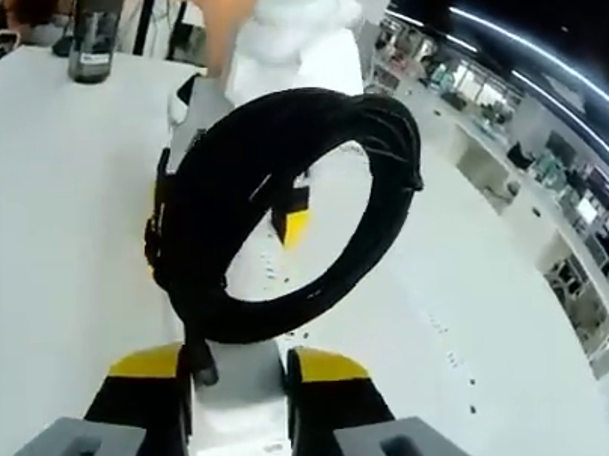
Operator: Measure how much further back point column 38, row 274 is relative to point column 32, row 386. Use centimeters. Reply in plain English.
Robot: Roughly 4.6 centimeters farther from the camera.
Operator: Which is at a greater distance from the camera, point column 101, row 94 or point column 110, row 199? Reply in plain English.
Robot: I'd go with point column 101, row 94.
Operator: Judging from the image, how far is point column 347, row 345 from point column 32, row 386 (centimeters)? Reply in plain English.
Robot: That's roughly 23.1 centimeters.
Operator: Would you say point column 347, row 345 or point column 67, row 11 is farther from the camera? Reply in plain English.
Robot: Point column 67, row 11, by depth.
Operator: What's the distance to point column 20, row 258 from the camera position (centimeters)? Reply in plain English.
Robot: Somewhere near 15.8 centimeters.
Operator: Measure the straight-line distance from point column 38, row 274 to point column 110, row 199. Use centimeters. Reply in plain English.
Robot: Around 10.2 centimeters.
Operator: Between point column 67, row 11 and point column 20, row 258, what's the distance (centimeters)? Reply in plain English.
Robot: Roughly 173.5 centimeters.
